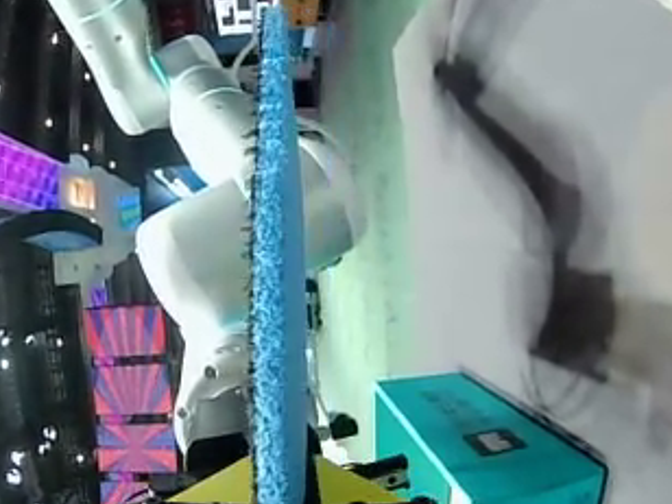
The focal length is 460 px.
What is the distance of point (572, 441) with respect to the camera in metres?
0.394

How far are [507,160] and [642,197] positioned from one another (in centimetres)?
22.6

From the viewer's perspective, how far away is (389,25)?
306.6 cm

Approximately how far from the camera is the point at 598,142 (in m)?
0.353

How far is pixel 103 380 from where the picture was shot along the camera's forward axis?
18.841 ft

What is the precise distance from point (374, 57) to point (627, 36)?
3.497 metres

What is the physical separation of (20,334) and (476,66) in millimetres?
6112

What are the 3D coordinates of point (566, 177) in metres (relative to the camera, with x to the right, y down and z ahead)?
(0.223, -0.075, 0.406)

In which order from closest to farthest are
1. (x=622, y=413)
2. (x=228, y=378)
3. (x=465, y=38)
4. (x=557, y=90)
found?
(x=228, y=378)
(x=622, y=413)
(x=557, y=90)
(x=465, y=38)

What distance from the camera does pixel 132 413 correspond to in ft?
18.803

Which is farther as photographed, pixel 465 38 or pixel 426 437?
pixel 465 38

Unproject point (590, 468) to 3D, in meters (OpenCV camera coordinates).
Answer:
(0.239, 0.192, 0.346)

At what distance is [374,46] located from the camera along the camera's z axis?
11.425ft

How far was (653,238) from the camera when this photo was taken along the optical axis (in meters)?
0.297

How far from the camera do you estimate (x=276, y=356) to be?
3.40 inches

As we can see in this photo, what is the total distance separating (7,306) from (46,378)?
1.212m

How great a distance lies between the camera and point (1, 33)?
4247 millimetres

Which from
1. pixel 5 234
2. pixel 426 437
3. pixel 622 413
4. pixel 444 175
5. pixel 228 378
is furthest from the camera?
pixel 5 234

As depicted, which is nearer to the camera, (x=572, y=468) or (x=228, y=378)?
(x=228, y=378)

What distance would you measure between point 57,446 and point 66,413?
0.507 m

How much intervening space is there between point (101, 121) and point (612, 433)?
723.0 cm

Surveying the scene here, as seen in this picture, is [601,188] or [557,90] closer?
[601,188]

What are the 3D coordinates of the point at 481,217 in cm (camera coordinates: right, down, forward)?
(19.4, -4.9, 59.9)
